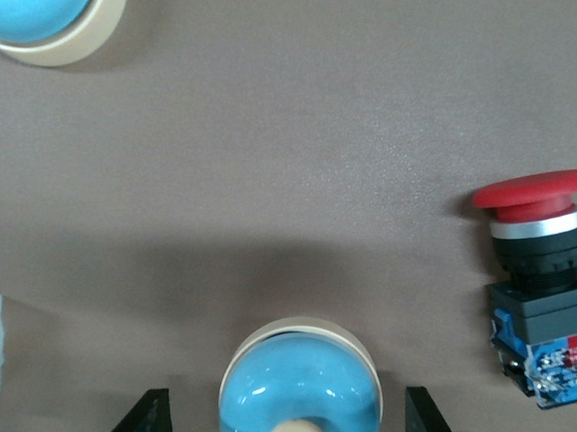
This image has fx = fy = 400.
Operator: How much left-right adjustment before the fingers are lined up with the red push-button at (545,279)? Give it in cm.
Robot: Right: 8.9 centimeters.
